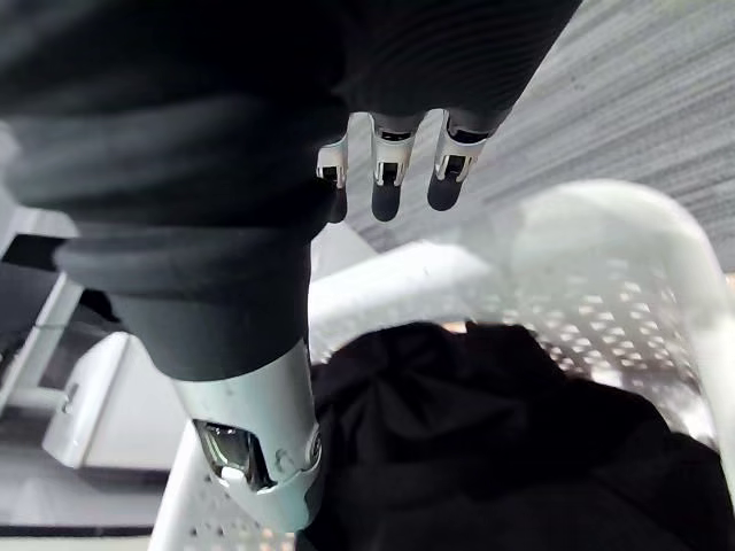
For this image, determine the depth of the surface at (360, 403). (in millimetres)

Somewhere near 241 millimetres.

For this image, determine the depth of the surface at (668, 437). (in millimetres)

Somewhere near 170 millimetres.

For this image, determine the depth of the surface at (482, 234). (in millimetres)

Somewhere near 182 millimetres.

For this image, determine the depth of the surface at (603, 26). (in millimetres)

Somewhere near 652 millimetres.

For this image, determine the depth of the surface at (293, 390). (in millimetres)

Somewhere near 70 millimetres.

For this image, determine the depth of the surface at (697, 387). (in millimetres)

Somewhere near 187 millimetres.

